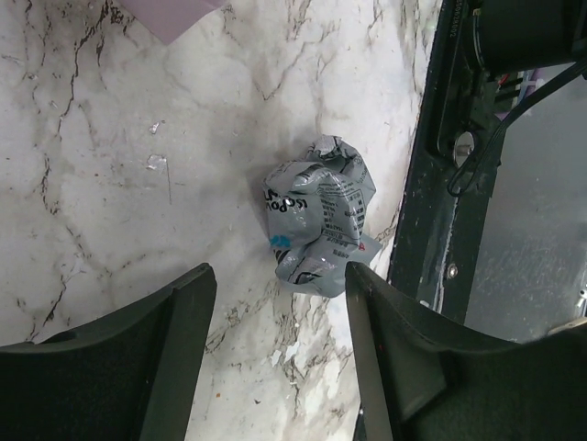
<question>what is distance between point [486, 200] and point [27, 264]
[millimeters] A rough figure will do. Answer in JSON.</question>
<answer>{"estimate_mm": 329}</answer>
<question>quick check: point [486, 200] or point [154, 383] closer to cam? Answer in JSON.</question>
<answer>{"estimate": "point [154, 383]"}</answer>
<question>Can you tell me whether point [199, 333] or point [65, 336] is closer to the camera? Answer in JSON.</question>
<answer>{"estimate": "point [65, 336]"}</answer>
<question>Estimate the distance between the camera and point [424, 338]. [millimeters] A rough figure will do. Answer in JSON.</question>
<answer>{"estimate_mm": 71}</answer>
<question>What's the depth to point [105, 415], in millimeters? A rough figure will do. Answer in JSON.</question>
<answer>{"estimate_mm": 64}</answer>
<question>How far does the camera sit from point [27, 264], in millimeters? A rough figure will do. Answer in JSON.</question>
<answer>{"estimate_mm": 119}</answer>
